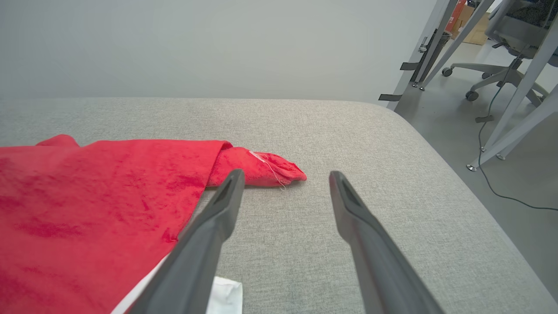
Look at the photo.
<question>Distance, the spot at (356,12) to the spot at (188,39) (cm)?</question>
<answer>36.0 cm</answer>
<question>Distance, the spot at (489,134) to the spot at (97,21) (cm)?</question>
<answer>170.2 cm</answer>
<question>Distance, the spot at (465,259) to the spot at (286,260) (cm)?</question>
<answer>18.3 cm</answer>
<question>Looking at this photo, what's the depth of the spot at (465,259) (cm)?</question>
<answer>20.8 cm</answer>
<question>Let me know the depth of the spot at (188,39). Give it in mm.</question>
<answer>464 mm</answer>
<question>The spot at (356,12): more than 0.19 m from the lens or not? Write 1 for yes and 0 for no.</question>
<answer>1</answer>
